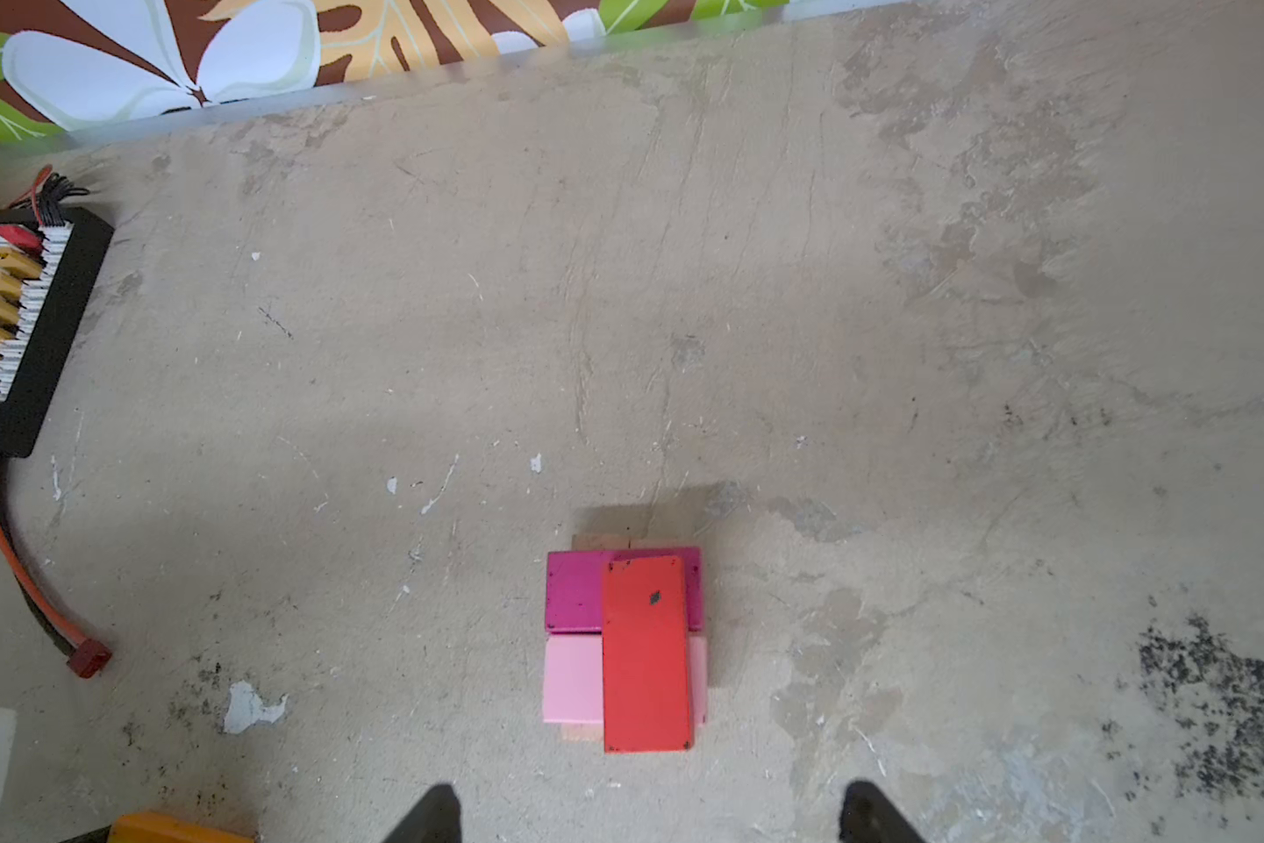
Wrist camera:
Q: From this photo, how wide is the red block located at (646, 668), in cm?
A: 2.9 cm
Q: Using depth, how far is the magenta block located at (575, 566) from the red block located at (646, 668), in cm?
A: 4.8 cm
